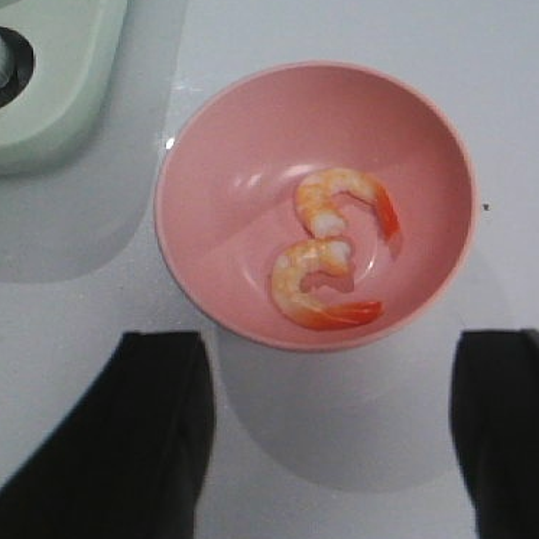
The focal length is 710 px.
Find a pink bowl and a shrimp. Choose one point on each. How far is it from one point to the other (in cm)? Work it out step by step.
Pink bowl: at (288, 122), depth ≈ 34.0 cm
Shrimp: at (311, 256), depth ≈ 32.9 cm
Gap across the image ≈ 6.4 cm
Depth gap = 34.0 - 32.9 = 1.1 cm
Straight-line distance = √(gap across the image² + depth gap²) = √(6.4² + 1.1²) = 6.5 cm
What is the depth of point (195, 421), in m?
0.102
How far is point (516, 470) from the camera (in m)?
0.085
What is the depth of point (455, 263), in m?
0.277
